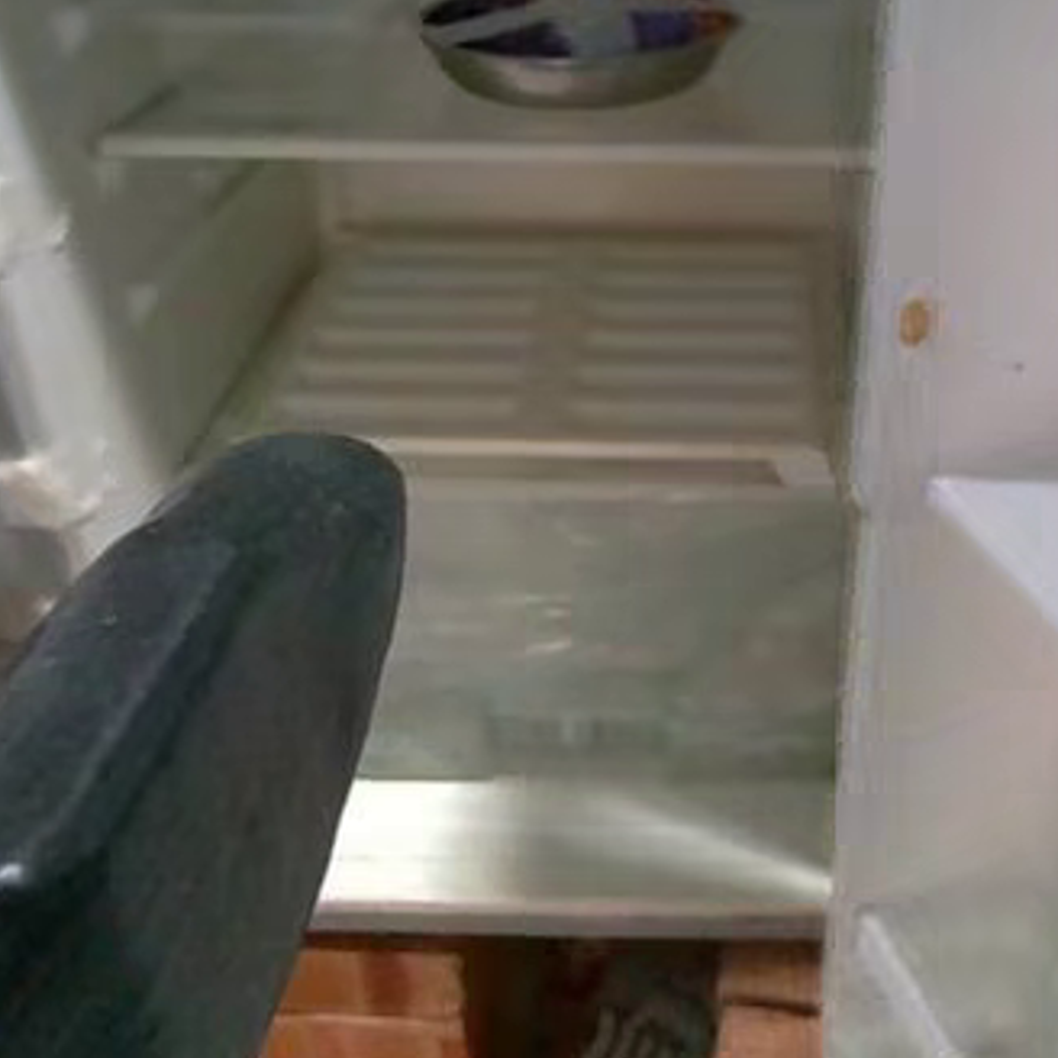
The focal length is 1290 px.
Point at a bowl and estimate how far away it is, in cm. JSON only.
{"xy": [575, 37], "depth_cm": 60.6}
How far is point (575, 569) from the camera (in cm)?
68.3
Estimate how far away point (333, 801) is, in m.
0.089
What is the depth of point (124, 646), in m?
0.065
